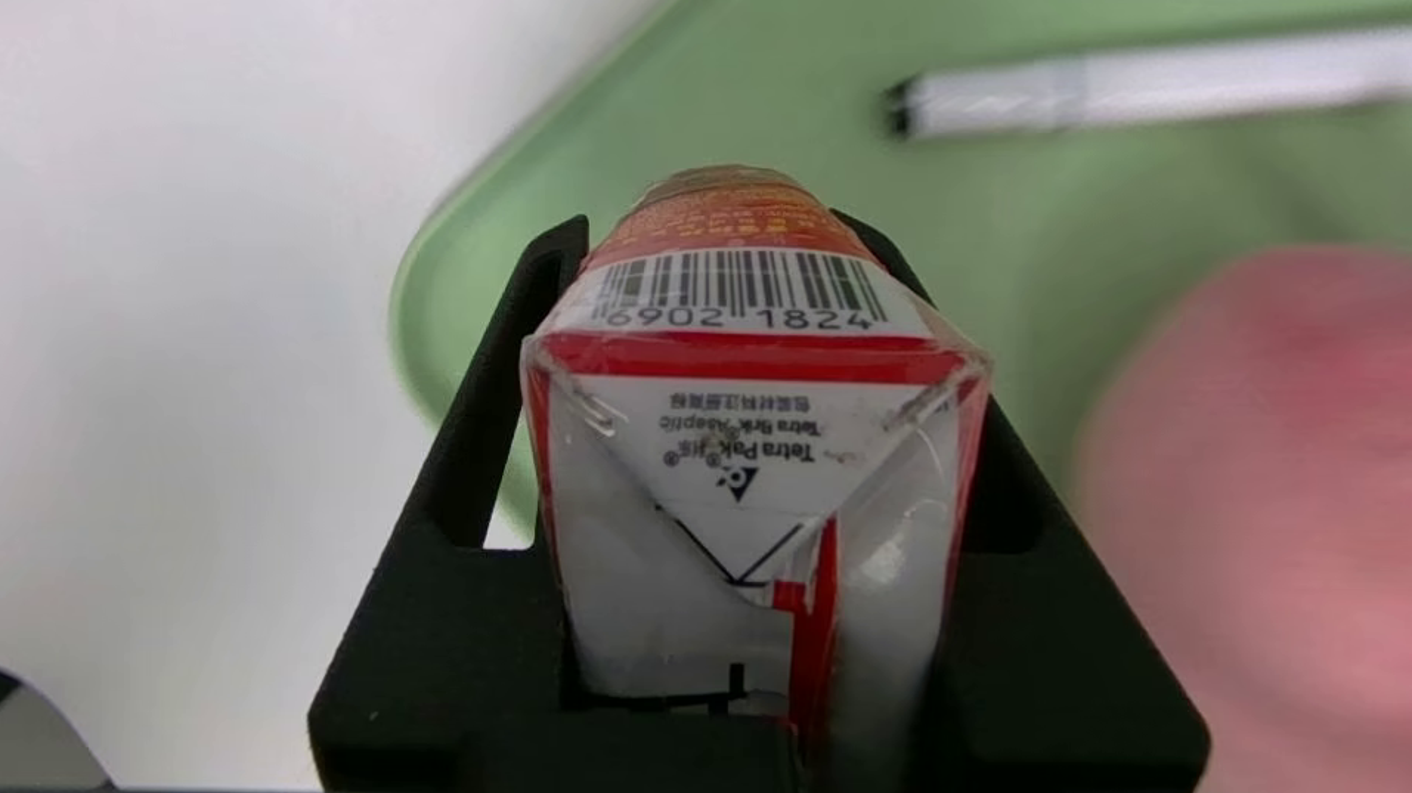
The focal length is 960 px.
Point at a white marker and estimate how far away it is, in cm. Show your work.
Pixel: (1213, 84)
Edge pixels: (1218, 40), (1225, 117)
Span in the image = sqrt((1225 - 1218)^2 + (117 - 40)^2) = 77 px
True span ≈ 1.6 cm
Distance from the camera = focal length * true span / span in the image = 960 * 1.6 / 77 = 19.9 cm
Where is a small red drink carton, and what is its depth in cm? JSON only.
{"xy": [751, 405], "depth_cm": 6.2}
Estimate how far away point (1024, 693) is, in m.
0.066
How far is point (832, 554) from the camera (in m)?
0.064
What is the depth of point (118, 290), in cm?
26.1
